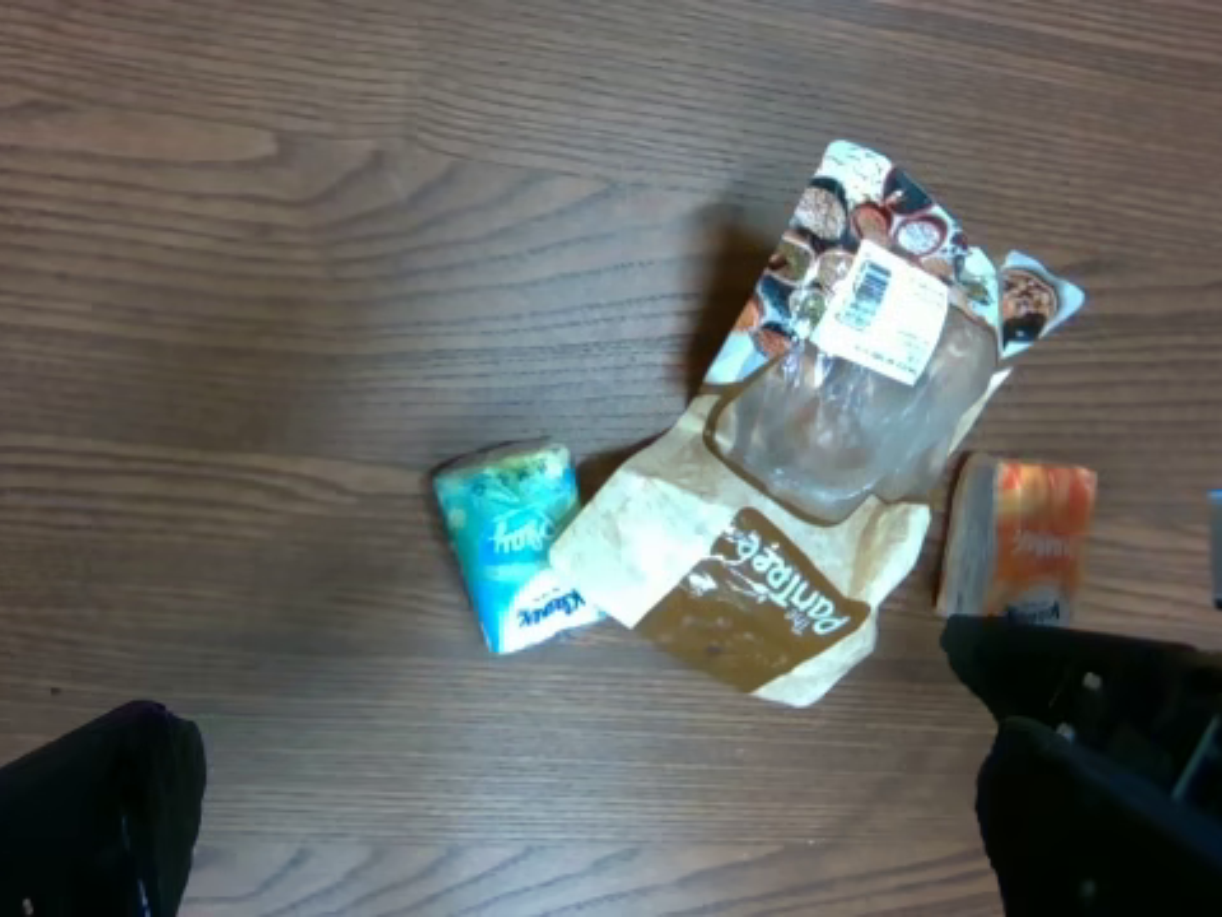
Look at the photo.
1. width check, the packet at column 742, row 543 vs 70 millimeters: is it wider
Yep
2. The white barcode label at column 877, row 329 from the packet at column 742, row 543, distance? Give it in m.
0.091 meters
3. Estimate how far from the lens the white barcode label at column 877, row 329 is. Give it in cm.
29.6 centimeters
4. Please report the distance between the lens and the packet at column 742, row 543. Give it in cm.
30.5 centimeters
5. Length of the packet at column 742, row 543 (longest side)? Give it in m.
0.188 meters
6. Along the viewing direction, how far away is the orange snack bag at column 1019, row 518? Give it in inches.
13.8 inches
